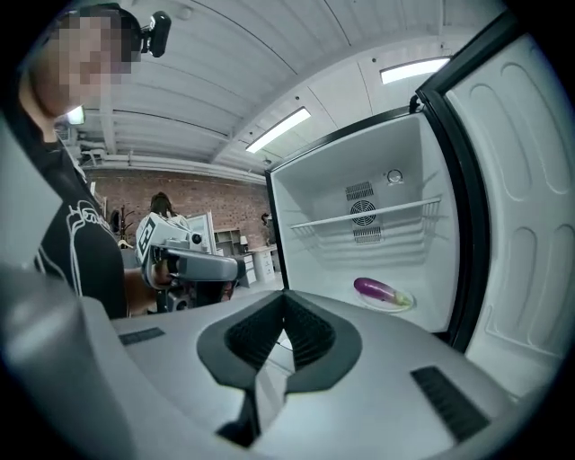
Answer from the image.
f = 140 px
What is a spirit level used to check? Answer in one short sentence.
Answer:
A spirit level checks whether a surface is perfectly horizontal or vertical.
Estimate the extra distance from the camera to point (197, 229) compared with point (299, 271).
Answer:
It's 48.8 inches farther away.
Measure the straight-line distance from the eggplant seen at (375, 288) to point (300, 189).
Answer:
I'd say 14.8 inches.
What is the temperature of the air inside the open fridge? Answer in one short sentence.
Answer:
The photo can't tell us how cold the air in the fridge is.
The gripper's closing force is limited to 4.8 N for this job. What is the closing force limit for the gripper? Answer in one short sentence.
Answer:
The gripper's closing force is limited to 4.8 N.
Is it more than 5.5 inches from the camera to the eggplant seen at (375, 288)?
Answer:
yes
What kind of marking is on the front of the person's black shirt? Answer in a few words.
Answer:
White lettering and lines
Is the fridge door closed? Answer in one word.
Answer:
No
